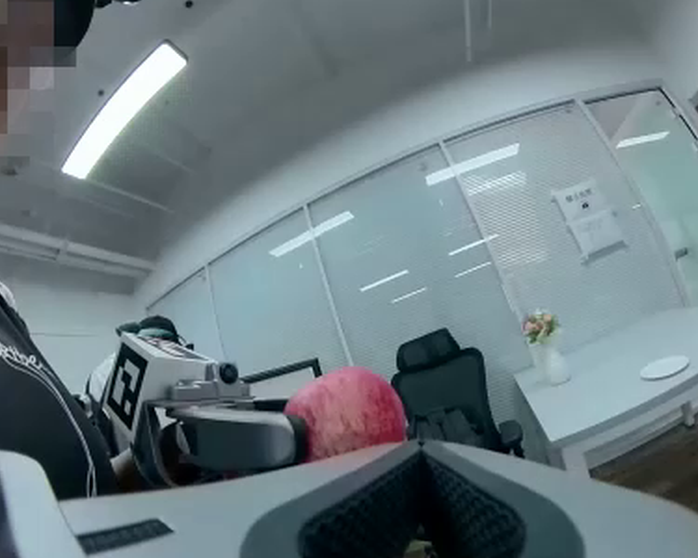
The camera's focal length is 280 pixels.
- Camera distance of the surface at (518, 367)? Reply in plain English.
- The surface at (518, 367) sits 138.2 cm from the camera.
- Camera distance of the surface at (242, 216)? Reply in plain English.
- The surface at (242, 216) sits 249.9 cm from the camera.
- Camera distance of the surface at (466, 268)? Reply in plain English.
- The surface at (466, 268) sits 162.2 cm from the camera.
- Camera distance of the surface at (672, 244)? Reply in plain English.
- The surface at (672, 244) sits 105.3 cm from the camera.
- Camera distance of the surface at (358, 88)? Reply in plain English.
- The surface at (358, 88) sits 225.8 cm from the camera.
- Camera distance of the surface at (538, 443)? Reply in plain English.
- The surface at (538, 443) sits 123.2 cm from the camera.
